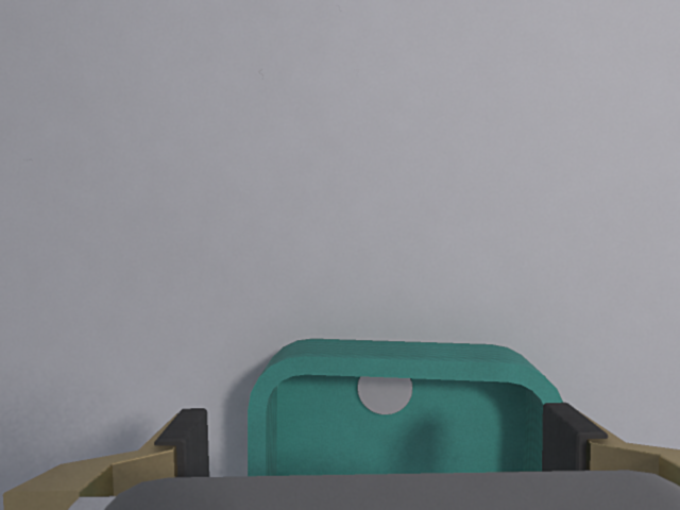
| the tray at [408, 436] depth | 7.9 in. |
| the coin at [385, 393] depth estimate | 7.8 in. |
| distance camera to point [539, 420] | 7.2 in. |
| viewer distance to point [596, 241] | 7.6 in. |
